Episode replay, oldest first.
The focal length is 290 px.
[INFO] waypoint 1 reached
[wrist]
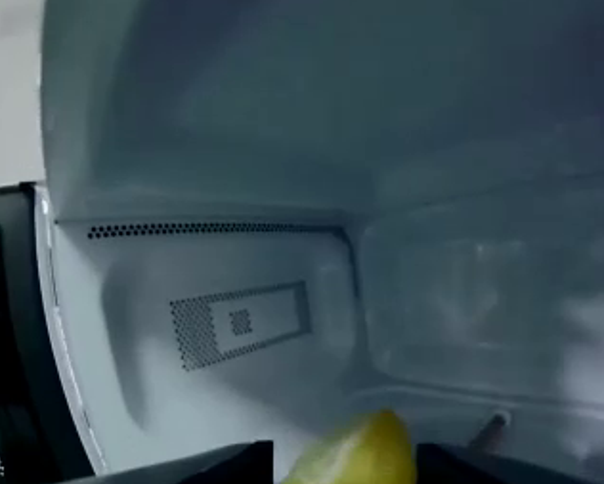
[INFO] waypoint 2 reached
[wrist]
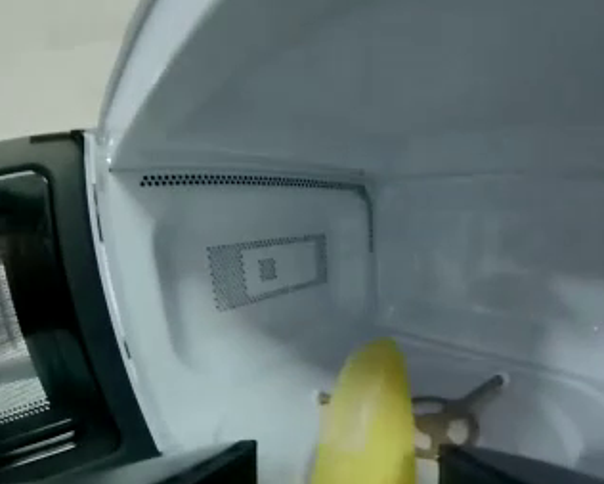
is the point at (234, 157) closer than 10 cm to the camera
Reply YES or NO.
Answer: NO
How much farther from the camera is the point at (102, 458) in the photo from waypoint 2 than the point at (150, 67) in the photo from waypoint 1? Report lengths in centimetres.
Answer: 4.9
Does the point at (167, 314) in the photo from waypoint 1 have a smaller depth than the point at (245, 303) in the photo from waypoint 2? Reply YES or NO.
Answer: YES
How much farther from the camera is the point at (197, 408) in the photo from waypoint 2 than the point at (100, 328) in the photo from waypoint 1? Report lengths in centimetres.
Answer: 3.2
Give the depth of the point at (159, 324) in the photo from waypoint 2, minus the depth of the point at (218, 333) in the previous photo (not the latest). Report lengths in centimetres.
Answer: -2.8
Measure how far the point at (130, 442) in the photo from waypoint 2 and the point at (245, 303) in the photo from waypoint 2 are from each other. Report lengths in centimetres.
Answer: 13.8
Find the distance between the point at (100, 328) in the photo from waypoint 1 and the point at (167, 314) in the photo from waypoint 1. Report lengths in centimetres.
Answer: 4.3
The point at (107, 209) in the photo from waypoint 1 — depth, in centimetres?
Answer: 15.6
